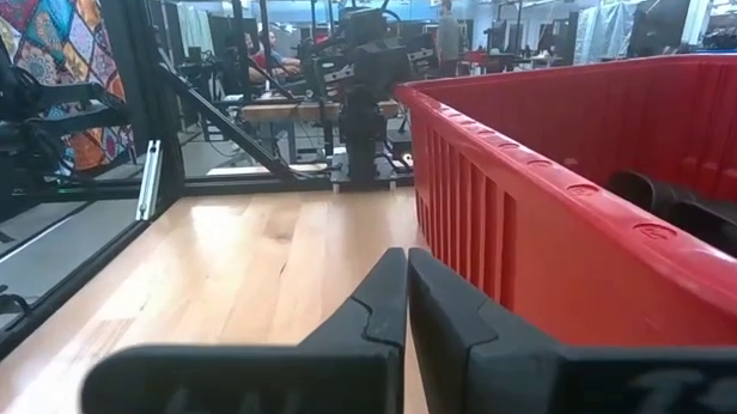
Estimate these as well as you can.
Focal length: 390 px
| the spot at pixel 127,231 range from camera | 599 millimeters |
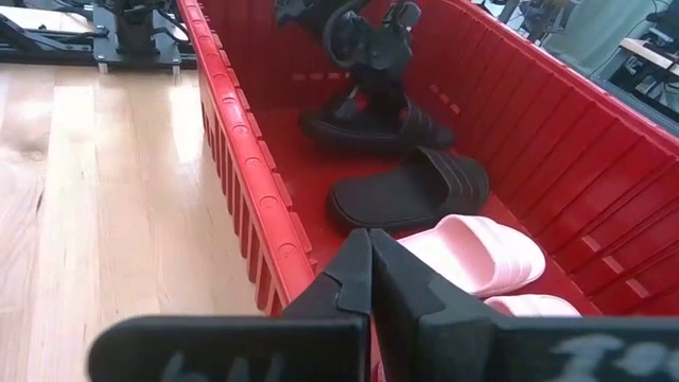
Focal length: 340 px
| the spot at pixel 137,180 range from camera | 422 millimeters |
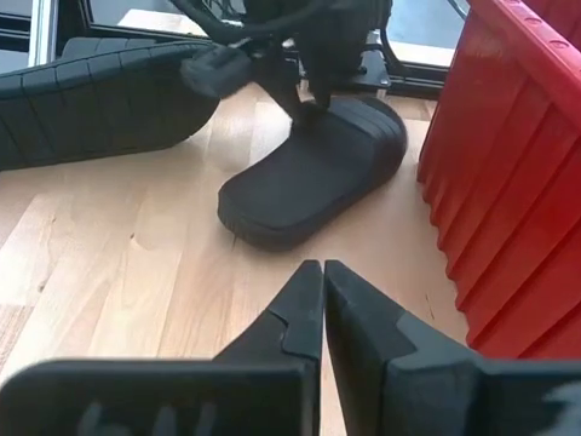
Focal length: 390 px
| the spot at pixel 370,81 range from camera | 531 millimeters |
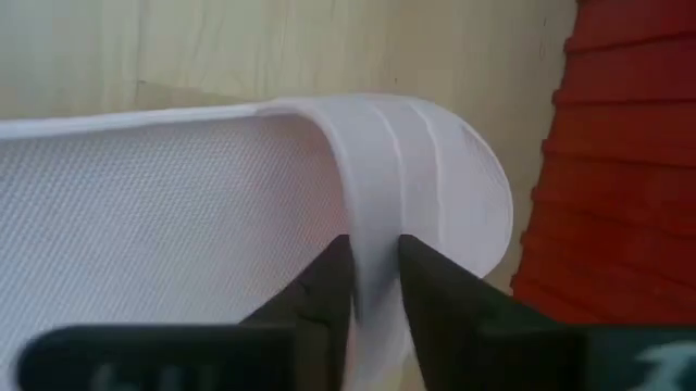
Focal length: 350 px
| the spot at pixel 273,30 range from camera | 133 millimeters |
